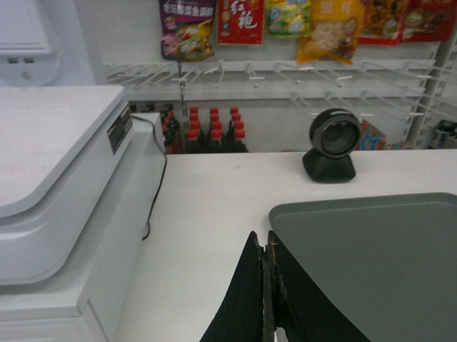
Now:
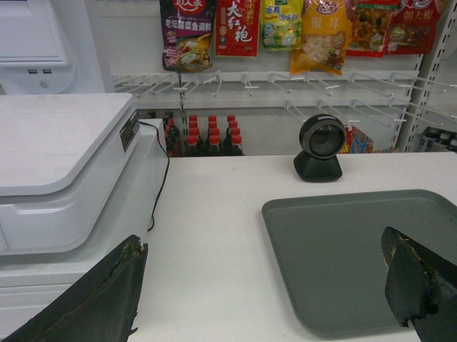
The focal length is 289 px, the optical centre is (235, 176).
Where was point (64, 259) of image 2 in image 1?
[36, 289]
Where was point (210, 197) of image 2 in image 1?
[212, 199]
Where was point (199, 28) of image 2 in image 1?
[200, 14]
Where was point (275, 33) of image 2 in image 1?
[281, 18]
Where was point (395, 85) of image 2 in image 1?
[409, 76]
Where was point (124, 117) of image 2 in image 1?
[113, 115]
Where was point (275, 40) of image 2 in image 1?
[282, 27]
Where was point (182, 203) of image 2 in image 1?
[181, 206]
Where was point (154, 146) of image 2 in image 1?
[150, 144]
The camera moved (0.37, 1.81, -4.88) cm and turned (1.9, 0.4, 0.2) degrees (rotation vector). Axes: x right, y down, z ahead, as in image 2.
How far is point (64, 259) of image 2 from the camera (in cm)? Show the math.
Match in image 1: (36, 289)
Lens distortion: small
With the camera's turn undone = (36, 289) rotated by (-1.9, -0.4, -0.2) degrees = (31, 302)
Parallax in y = 302 - 259 = 43 px
Pixels from centre = 302 - 176 = 126 px
Depth = (focal length * move down - pixels from centre * move ahead) / parallax = (289 * 1.81 - 126 * (-4.88)) / 43 = (523.09 - (-614.88)) / 43 = 1137.97 / 43 = 26.5 cm
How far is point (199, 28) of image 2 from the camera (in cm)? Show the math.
Match in image 1: (200, 14)
Lens distortion: small
With the camera's turn undone = (200, 14) rotated by (-1.9, -0.4, -0.2) degrees = (198, 26)
Parallax in y = 26 - 28 = -2 px, too small to triangulate
Estimated depth ≈ 90.1 cm
